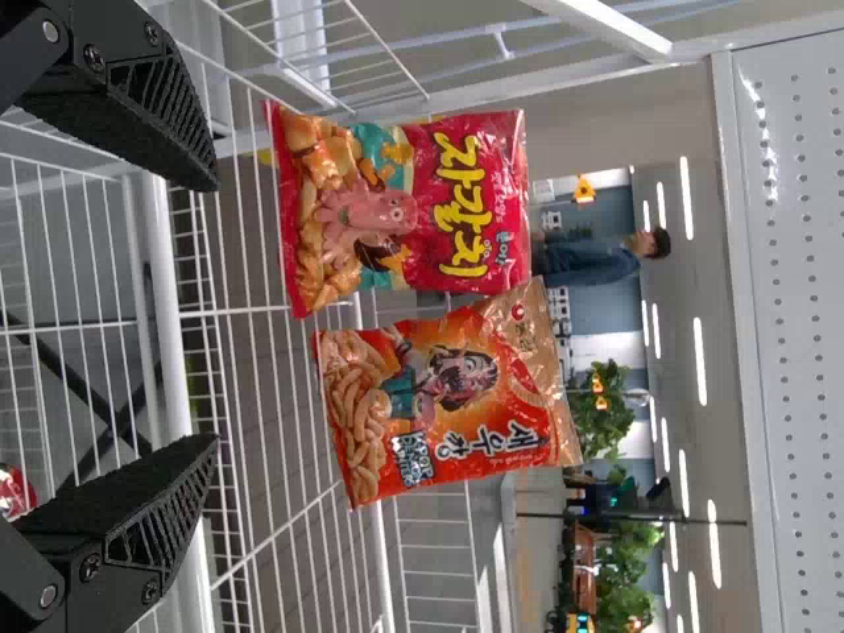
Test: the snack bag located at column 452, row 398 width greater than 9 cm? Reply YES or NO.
YES.
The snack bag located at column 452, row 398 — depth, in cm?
44.3
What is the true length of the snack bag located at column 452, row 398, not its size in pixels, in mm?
207
